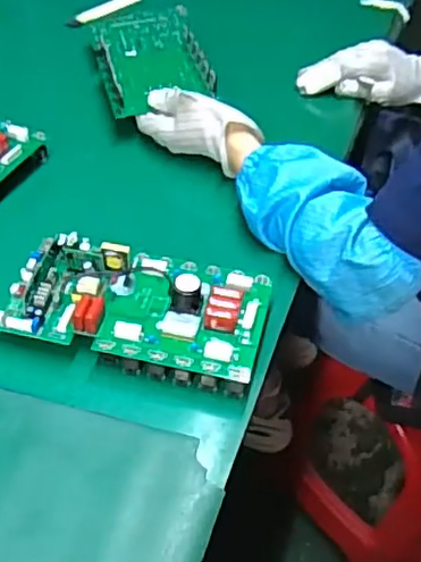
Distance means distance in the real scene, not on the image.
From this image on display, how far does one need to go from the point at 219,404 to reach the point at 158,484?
0.301ft

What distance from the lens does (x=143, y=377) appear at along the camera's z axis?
55.3 centimetres

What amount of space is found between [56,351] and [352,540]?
72.8cm

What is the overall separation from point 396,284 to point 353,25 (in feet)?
1.783

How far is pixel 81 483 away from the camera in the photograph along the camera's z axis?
474 mm

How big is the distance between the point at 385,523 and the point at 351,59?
68.0 centimetres

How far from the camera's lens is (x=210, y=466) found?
494 mm

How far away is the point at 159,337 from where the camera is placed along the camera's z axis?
550 millimetres

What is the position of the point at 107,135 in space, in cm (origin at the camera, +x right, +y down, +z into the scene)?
(-12.5, -16.4, 79.3)

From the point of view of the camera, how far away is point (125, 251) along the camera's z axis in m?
0.599

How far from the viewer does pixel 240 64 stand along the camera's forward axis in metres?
0.916

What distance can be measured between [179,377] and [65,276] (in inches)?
5.57

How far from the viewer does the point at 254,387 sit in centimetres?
54.7

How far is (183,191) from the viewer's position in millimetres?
755

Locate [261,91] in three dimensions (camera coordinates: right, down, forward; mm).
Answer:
(57, -224, 873)

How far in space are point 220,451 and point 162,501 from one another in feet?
0.210

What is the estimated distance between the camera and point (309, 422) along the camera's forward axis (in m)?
1.129

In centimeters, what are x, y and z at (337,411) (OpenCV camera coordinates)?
(25.5, 27.3, 133.5)
